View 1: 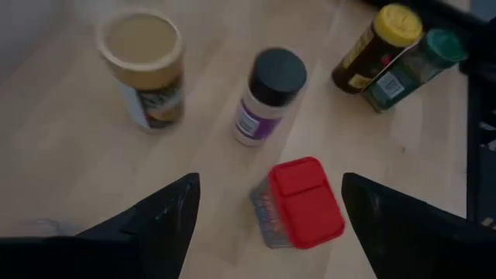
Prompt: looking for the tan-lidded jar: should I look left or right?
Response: Left.

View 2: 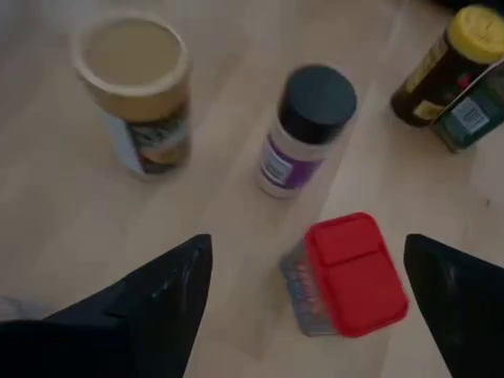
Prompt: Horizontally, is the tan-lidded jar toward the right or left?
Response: Left.

